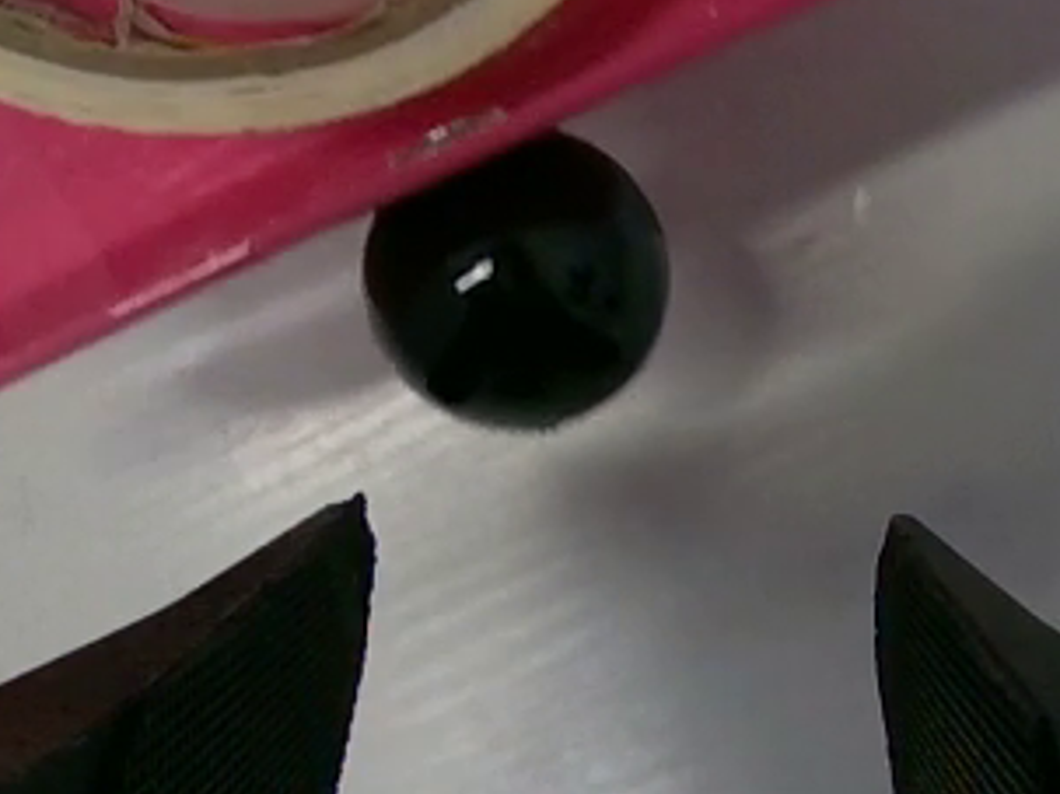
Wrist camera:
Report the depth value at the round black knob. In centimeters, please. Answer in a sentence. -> Its depth is about 13.0 centimeters.
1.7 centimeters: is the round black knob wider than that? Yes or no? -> yes
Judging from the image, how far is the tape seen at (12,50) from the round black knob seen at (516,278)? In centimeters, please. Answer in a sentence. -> That's roughly 5.7 centimeters.
